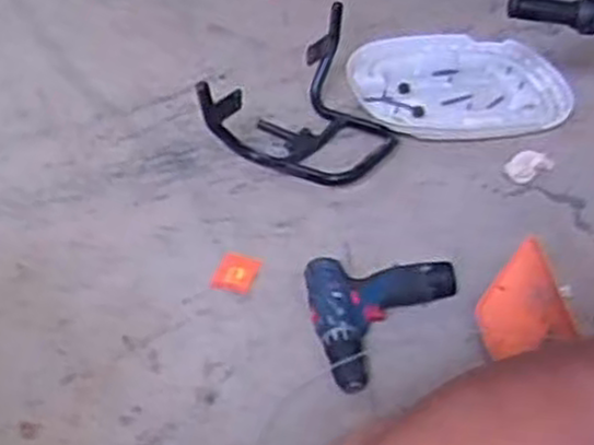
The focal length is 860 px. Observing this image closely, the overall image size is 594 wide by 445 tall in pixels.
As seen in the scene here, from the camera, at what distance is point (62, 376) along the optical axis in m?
0.989

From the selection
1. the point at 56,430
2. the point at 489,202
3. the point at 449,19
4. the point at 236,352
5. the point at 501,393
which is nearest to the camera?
the point at 501,393

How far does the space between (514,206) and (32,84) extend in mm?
803

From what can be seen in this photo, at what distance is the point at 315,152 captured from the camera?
137.5 cm

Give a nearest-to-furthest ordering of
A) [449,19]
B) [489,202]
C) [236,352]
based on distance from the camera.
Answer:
1. [236,352]
2. [489,202]
3. [449,19]

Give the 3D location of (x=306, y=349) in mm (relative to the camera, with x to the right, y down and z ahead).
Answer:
(12, 154, 1048)

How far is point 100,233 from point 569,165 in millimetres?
720

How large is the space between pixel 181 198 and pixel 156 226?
0.074 meters

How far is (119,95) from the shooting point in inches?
57.57

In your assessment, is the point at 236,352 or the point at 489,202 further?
the point at 489,202

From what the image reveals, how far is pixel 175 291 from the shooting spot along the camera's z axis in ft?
3.619

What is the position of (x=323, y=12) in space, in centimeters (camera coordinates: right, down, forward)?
(5.2, -41.3, 170.4)

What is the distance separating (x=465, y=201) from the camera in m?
1.298

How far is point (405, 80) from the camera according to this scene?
59.86 inches

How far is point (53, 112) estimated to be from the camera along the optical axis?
1385mm

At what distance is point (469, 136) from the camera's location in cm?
139.7

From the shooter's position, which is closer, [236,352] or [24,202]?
[236,352]

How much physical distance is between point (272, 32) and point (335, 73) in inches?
9.03

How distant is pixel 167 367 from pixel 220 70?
69.6 cm

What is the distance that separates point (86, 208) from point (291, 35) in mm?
609

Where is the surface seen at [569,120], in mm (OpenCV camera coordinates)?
(448, -167, 1430)

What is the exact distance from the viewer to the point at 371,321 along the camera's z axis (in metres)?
1.054

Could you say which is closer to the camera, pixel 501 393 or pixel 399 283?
pixel 501 393
